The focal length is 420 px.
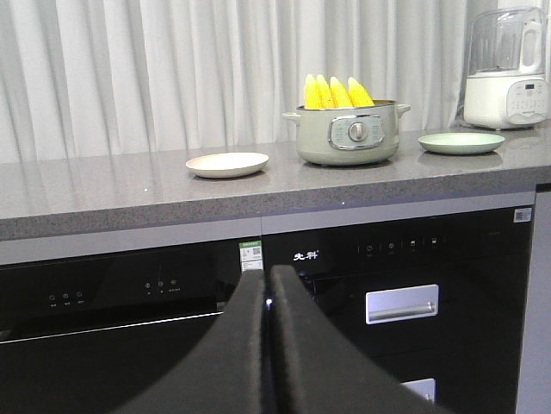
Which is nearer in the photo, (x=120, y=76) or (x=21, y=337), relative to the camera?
(x=21, y=337)

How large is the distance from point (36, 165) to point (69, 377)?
0.677 metres

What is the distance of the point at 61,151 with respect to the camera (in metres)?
1.362

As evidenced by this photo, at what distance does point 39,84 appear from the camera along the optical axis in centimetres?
130.5

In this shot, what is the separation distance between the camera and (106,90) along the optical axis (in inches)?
53.18

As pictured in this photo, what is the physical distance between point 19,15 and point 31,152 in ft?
1.315

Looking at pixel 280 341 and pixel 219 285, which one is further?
pixel 219 285

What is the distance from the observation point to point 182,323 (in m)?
0.845

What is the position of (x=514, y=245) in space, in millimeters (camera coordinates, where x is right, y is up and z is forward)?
(533, -120, 933)

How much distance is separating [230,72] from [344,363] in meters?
1.362

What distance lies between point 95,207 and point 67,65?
2.308 ft

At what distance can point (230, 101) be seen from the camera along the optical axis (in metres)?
1.396

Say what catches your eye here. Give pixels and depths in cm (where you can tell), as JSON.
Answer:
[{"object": "green plate", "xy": [460, 142]}, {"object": "cream plate", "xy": [226, 163]}, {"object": "pale curtain", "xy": [154, 70], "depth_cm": 132.8}, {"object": "pot", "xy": [349, 134], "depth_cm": 91.6}, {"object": "corn", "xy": [336, 92], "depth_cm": 109.6}]

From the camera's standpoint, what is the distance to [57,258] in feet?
2.607

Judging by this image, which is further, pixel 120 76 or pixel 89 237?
pixel 120 76

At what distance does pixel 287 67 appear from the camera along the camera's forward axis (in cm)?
138.5

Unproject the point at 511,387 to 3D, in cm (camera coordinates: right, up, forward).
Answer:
(58.6, -47.1, 103.3)

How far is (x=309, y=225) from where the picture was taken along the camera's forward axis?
853mm
